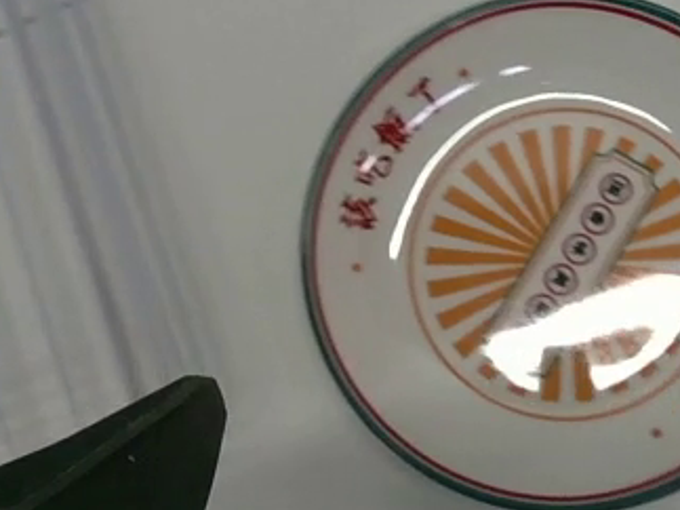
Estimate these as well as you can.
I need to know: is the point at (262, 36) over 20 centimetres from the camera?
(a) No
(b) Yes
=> b
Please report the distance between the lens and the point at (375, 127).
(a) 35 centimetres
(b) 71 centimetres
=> a
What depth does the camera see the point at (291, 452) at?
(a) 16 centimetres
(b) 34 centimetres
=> b
